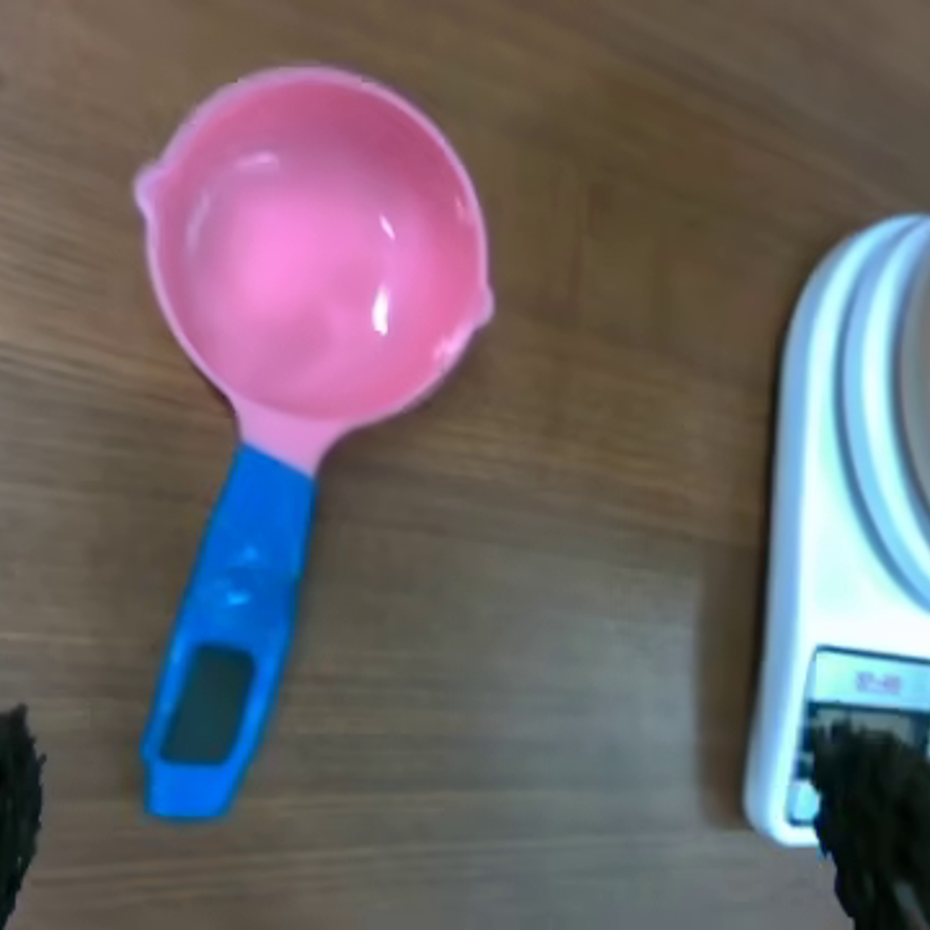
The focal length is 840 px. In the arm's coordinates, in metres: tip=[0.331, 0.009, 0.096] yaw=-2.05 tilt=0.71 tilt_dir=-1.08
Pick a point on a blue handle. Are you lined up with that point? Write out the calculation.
Blue handle: pixel (233, 634)
Going straight down, the gripper lands at: (245, 667)
Gap right in the picture: about -0.003 m
Gap up in the picture: about 0.008 m
Picture right, in the arm's axes = (cos(yaw), sin(yaw)) = (cos(-2.05), sin(-2.05)) = (-0.461, -0.887)
Picture up, in the arm's axes = (-sin(yaw), cos(yaw)) = (0.887, -0.461)
Move = gap right * picture right + gap up * picture up = -0.003 * (-0.461, -0.887) + 0.008 * (0.887, -0.461) = (0.008, -0.001) m
New position = tip + move = (0.331, 0.009) + (0.008, -0.001) = (0.339, 0.008) m
Length of the move = sqrt(0.008^2 + (-0.001)^2) = 0.008 m
Lined up (within 0.02 m)? 0.008 < 0.02, so yes
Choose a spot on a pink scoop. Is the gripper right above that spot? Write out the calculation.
Pink scoop: pixel (311, 246)
Going straight down, the gripper lands at: (245, 667)
Gap right in the picture: about 0.014 m
Gap up in the picture: about 0.099 m
Picture right, in the arm's axes = (cos(yaw), sin(yaw)) = (cos(-2.05), sin(-2.05)) = (-0.461, -0.887)
Picture up, in the arm's axes = (-sin(yaw), cos(yaw)) = (0.887, -0.461)
Move = gap right * picture right + gap up * picture up = 0.014 * (-0.461, -0.887) + 0.099 * (0.887, -0.461) = (0.081, -0.058) m
New position = tip + move = (0.331, 0.009) + (0.081, -0.058) = (0.412, -0.049) m
Length of the move = sqrt(0.081^2 + (-0.058)^2) = 0.100 m
Lined up (within 0.02 m)? 0.100 >= 0.02, so no
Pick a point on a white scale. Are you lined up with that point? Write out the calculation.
White scale: pixel (882, 698)
Going straight down, the gripper lands at: (245, 667)
Gap right in the picture: about 0.206 m
Gap up in the picture: about -0.019 m
Picture right, in the arm's axes = (cos(yaw), sin(yaw)) = (cos(-2.05), sin(-2.05)) = (-0.461, -0.887)
Picture up, in the arm's axes = (-sin(yaw), cos(yaw)) = (0.887, -0.461)
Move = gap right * picture right + gap up * picture up = 0.206 * (-0.461, -0.887) + (-0.019) * (0.887, -0.461) = (-0.112, -0.174) m
New position = tip + move = (0.331, 0.009) + (-0.112, -0.174) = (0.219, -0.165) m
Length of the move = sqrt((-0.112)^2 + (-0.174)^2) = 0.207 m
Lined up (within 0.02 m)? 0.207 >= 0.02, so no
